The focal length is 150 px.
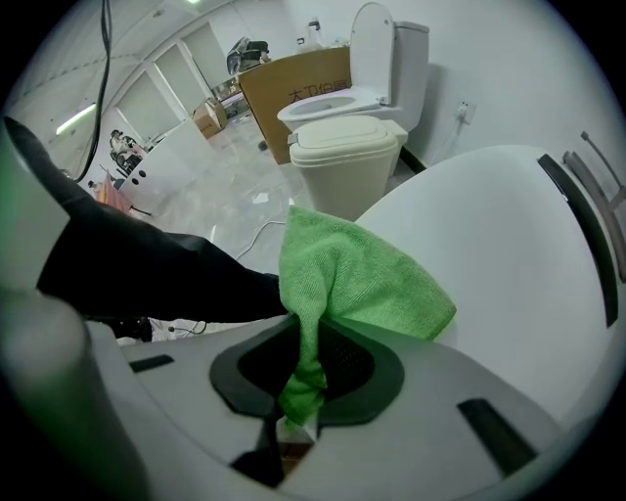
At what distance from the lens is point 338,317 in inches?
4.00

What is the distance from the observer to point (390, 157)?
1.019ft

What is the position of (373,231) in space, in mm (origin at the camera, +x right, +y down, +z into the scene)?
(56, -14, 129)

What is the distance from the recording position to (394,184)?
0.72 metres

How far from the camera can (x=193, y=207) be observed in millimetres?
1049

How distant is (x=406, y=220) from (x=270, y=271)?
60.8 centimetres

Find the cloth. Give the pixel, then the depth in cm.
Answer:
(341, 279), 10.7 cm

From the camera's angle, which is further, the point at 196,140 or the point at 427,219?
the point at 196,140

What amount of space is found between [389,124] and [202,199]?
1.38 metres

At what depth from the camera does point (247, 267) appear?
68.1cm

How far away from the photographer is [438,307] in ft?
0.31

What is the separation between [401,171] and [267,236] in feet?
2.81

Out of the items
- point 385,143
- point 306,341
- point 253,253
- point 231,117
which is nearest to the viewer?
point 306,341

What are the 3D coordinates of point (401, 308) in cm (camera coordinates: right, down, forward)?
(7.2, 5.0, 10.3)

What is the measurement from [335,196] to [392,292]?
0.36m

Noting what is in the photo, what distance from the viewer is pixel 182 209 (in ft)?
3.58

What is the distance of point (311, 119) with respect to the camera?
1.404 ft

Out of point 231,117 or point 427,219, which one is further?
point 231,117
